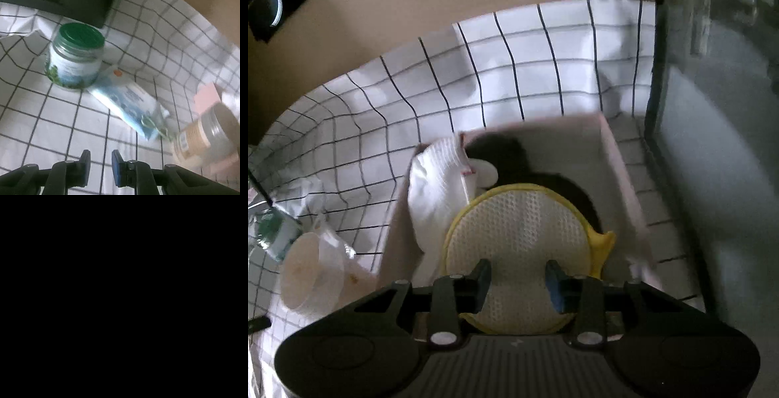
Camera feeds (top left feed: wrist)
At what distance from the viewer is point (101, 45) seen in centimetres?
22.0

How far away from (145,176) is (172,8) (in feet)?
1.088

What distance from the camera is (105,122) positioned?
24.4cm

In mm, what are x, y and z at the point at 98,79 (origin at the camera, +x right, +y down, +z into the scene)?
(-33, -28, 274)

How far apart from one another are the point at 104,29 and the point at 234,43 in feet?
1.118

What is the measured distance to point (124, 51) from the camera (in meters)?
0.321

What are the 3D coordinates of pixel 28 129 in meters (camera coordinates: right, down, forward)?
(-0.110, 0.037, 0.187)

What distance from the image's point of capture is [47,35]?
279mm

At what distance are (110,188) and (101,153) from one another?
0.047 meters

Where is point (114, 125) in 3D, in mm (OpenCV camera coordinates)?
(-7, 40, 248)

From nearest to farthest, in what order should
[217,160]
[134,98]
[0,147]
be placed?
[0,147]
[217,160]
[134,98]

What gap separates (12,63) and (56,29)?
103mm

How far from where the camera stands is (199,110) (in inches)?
14.59

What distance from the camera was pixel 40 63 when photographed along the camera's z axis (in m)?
0.257

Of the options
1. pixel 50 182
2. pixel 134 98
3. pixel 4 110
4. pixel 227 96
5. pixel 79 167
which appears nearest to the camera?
pixel 50 182

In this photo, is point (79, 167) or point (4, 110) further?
point (4, 110)

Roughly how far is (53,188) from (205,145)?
0.696 ft

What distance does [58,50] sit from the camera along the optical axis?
0.672 ft

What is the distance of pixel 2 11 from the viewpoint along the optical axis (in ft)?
0.833

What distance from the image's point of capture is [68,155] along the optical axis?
0.190 metres

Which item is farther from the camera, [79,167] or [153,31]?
[153,31]

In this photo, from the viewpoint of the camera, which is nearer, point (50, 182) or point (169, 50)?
point (50, 182)

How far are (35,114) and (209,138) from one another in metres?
0.233
